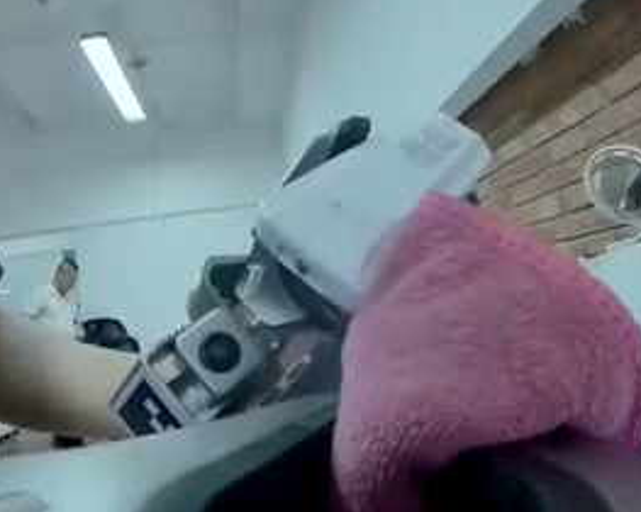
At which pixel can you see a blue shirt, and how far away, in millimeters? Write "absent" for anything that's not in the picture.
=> absent
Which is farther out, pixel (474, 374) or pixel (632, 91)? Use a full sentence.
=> Of pixel (474, 374) and pixel (632, 91), the one farther from the camera is pixel (632, 91).
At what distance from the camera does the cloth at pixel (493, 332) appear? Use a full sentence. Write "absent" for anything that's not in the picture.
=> The picture puts the cloth at pixel (493, 332) at a depth of 81 mm.
